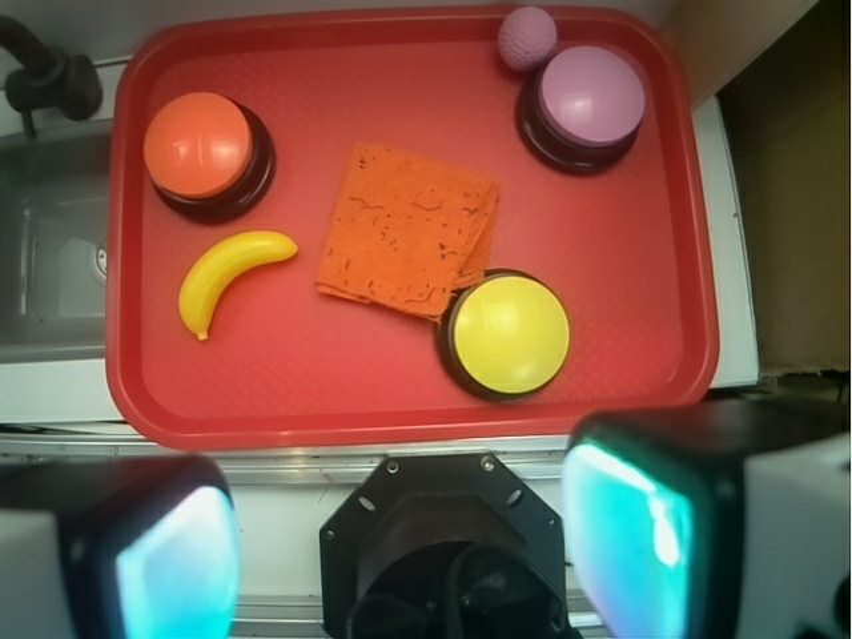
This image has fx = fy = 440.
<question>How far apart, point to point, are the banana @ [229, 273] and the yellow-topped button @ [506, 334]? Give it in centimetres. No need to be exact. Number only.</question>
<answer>18</answer>
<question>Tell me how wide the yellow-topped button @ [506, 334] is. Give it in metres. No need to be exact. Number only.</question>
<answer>0.07</answer>
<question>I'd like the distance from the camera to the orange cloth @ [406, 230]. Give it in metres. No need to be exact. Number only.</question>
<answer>0.29</answer>
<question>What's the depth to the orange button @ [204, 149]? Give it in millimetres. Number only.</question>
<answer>275</answer>
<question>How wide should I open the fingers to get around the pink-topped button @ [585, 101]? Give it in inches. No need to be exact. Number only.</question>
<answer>3</answer>
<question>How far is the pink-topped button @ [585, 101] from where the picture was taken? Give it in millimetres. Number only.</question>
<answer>273</answer>
